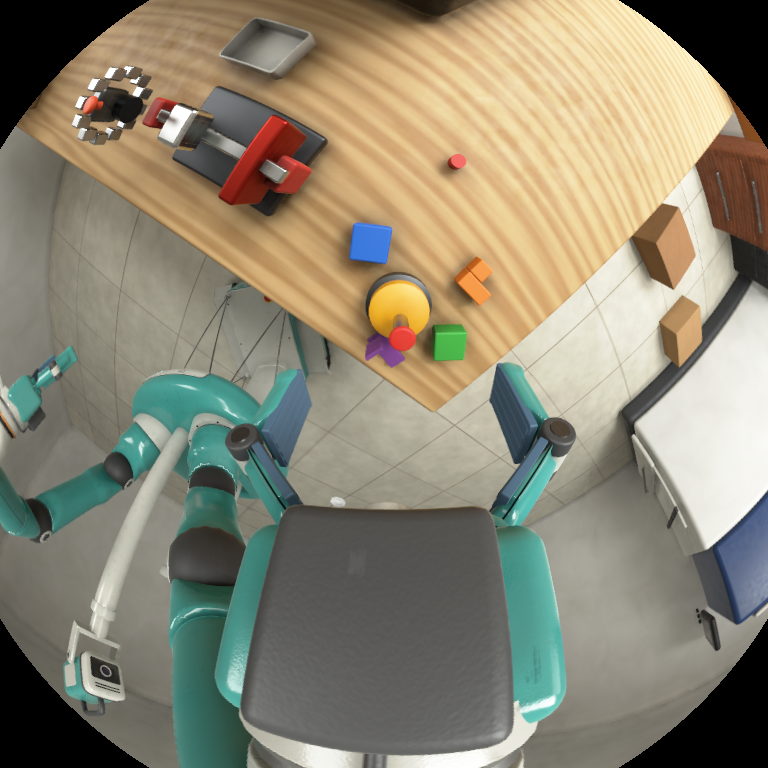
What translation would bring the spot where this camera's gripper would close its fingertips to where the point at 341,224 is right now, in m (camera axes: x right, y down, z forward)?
(-0.077, -0.262, 0.253)

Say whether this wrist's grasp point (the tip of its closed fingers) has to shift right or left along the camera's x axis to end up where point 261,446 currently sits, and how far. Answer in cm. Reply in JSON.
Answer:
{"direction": "left", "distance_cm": 5.3}

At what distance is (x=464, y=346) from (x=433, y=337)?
60mm

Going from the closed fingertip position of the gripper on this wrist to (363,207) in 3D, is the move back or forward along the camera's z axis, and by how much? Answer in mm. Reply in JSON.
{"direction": "forward", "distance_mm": 236}

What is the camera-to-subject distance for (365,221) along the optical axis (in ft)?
1.268

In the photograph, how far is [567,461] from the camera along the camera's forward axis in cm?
207.6

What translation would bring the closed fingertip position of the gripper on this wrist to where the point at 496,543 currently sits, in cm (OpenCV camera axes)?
(0.7, 2.1, -10.7)

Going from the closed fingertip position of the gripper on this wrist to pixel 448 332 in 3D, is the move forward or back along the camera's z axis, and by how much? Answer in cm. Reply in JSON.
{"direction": "forward", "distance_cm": 33.0}

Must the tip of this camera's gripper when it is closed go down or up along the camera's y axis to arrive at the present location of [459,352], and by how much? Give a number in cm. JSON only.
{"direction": "up", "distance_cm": 5.8}

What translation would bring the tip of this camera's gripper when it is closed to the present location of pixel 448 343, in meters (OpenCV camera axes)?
(0.109, -0.073, 0.341)

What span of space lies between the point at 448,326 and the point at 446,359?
6.2 centimetres

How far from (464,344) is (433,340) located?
58 mm

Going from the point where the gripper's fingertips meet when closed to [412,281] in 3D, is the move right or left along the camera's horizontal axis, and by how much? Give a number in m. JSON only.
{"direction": "right", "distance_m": 0.039}

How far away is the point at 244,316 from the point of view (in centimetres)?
106.6

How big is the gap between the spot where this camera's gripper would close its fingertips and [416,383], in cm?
44.9

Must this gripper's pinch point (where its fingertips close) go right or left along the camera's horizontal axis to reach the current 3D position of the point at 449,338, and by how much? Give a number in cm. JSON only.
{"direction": "right", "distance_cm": 10.9}

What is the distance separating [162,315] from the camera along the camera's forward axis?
125.1cm

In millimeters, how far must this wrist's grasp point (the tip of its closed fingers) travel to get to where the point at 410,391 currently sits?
461

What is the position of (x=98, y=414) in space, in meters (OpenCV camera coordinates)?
(-3.256, 0.348, 1.842)

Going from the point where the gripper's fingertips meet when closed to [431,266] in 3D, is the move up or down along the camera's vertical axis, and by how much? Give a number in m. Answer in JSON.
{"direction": "up", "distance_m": 0.202}
